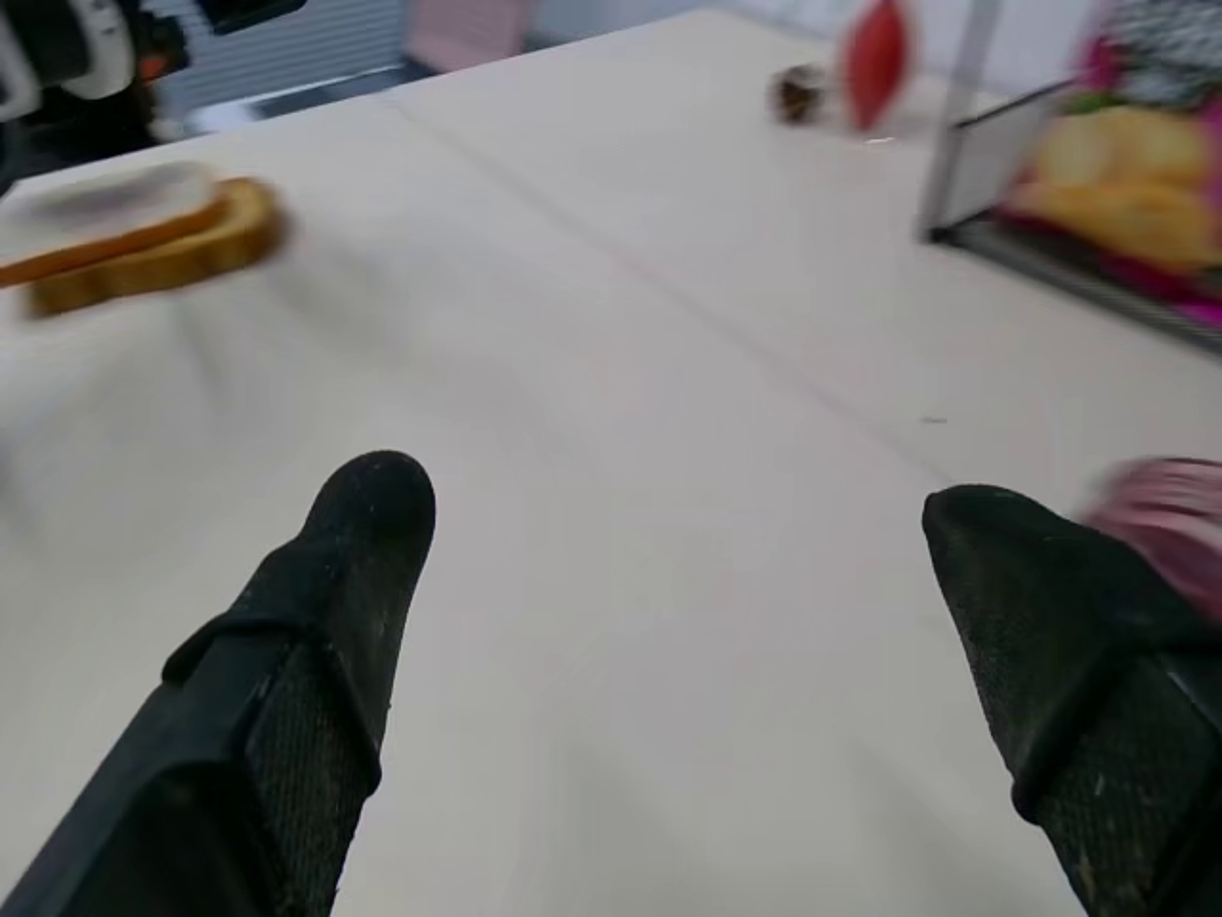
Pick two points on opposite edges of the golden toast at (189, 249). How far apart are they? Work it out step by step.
Actual size ≈ 13.6 cm
Edge pixels: (70, 311), (279, 203)
Size in the image = √((279 - 70)² + (311 - 203)²) = 235 px
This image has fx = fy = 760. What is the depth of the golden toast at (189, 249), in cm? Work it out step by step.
Distance from the camera = focal length · actual size / size in the image = 760 · 13.6 / 235 = 44.0 cm
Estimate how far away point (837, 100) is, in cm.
60.5
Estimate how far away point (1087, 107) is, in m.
0.35
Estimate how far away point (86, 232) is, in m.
0.44
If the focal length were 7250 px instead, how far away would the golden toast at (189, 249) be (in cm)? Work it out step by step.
Distance from the camera = focal length · actual size / size in the image = 7250 · 13.6 / 235 = 419.6 cm
